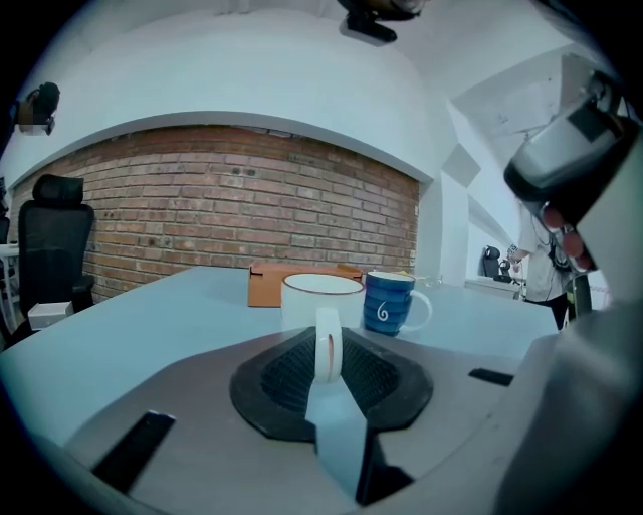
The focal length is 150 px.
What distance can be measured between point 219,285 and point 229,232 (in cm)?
32.4

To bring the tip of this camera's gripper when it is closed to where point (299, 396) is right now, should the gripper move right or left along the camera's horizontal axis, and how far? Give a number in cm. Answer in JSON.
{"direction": "left", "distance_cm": 2.3}

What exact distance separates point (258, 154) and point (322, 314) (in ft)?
2.57

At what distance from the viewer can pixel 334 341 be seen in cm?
9.7

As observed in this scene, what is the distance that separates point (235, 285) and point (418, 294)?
16.72 inches

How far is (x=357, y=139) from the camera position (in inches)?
23.94

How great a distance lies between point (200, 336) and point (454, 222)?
1255mm

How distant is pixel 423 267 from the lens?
0.89 meters

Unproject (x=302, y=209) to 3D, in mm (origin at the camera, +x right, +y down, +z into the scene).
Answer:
(-96, -221, 693)

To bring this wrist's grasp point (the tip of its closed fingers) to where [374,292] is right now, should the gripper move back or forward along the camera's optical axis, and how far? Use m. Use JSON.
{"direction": "forward", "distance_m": 0.096}

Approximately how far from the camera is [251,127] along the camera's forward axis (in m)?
0.56

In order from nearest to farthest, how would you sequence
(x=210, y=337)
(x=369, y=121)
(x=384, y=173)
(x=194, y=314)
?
(x=210, y=337) → (x=194, y=314) → (x=369, y=121) → (x=384, y=173)

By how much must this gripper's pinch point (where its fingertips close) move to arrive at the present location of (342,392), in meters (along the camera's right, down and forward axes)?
(0.009, 0.070, 0.000)

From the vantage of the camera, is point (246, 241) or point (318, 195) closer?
point (246, 241)

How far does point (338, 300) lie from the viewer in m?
0.11

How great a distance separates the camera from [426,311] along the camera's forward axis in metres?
0.31

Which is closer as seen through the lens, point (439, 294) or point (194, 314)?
point (194, 314)

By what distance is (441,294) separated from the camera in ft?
1.52

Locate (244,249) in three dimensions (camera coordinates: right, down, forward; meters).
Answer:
(-0.345, -0.029, 0.623)

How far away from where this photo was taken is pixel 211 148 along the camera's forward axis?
527 mm

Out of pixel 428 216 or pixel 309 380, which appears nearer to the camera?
pixel 309 380

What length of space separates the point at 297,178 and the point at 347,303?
0.71 meters

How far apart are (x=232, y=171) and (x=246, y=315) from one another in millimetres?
656

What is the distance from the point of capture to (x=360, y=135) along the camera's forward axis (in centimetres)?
61.2

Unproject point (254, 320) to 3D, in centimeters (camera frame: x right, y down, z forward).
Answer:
(-11.0, 10.2, 22.1)

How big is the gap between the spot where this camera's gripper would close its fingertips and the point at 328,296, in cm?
2.4

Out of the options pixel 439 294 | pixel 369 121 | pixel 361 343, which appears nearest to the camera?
pixel 361 343
